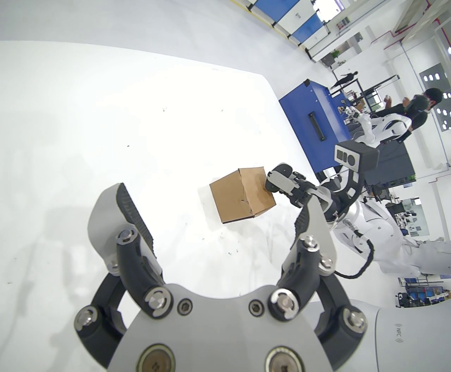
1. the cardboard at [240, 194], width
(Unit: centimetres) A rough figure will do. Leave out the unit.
10
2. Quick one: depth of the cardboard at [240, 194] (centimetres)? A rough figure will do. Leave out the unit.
29
